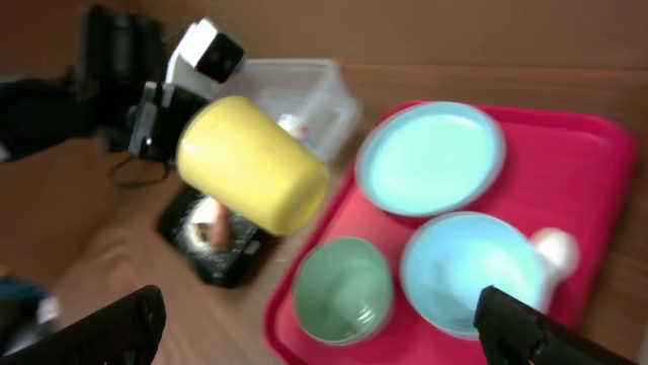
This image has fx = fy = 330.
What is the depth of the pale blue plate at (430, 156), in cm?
41.7
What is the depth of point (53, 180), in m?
0.765
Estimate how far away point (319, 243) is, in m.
0.468
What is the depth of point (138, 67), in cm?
30.7
